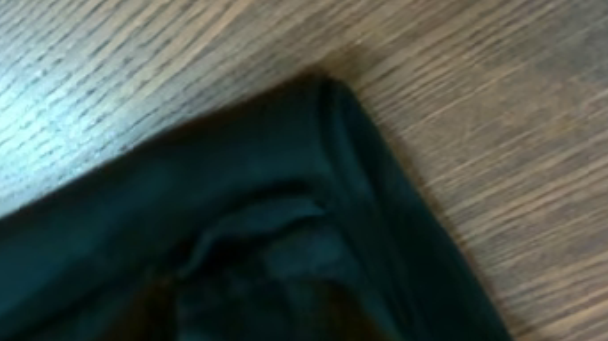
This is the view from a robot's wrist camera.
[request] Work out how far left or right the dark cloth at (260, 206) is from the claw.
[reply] 0.2 inches to the right
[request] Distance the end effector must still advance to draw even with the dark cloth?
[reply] 2.4 inches
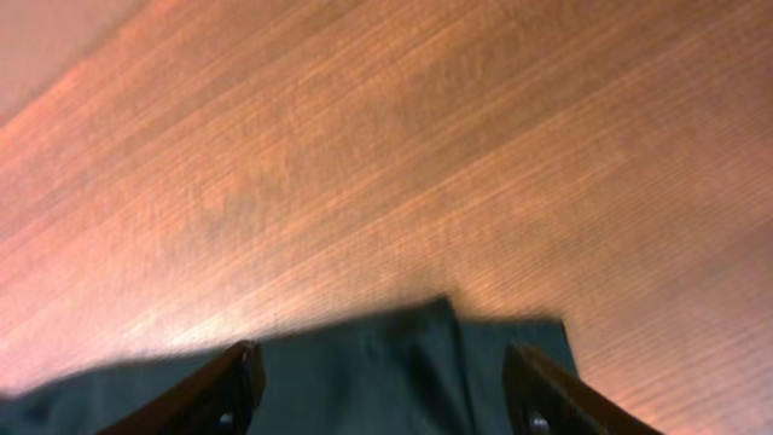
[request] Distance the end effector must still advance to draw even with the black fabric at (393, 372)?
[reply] 2.3 inches
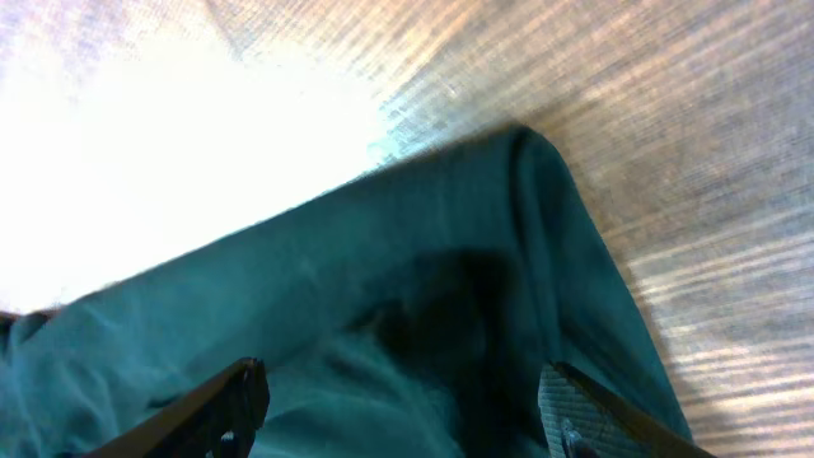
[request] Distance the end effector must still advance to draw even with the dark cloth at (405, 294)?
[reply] 1.9 inches
